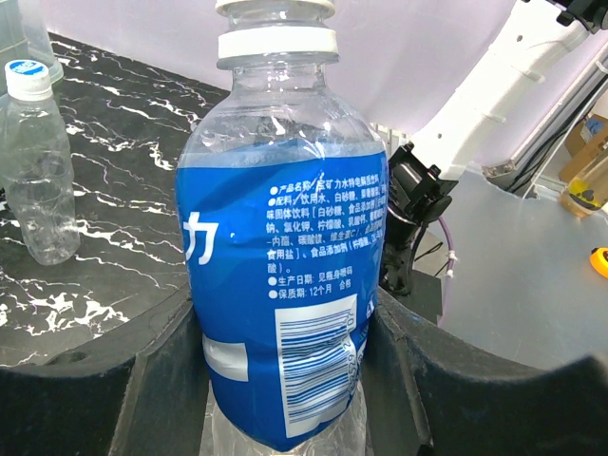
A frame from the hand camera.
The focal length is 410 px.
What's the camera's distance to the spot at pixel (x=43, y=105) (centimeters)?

33.1 centimeters, roughly.

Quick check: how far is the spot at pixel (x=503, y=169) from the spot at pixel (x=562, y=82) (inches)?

Roughly 7.0 inches in a straight line.

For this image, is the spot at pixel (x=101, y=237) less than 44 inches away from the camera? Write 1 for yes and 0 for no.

1

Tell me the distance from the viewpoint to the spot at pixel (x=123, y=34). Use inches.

Around 29.7 inches.

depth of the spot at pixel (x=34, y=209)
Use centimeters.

Around 37.7 centimeters.

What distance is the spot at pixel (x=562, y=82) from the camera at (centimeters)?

Roughly 69.7 centimeters from the viewpoint.

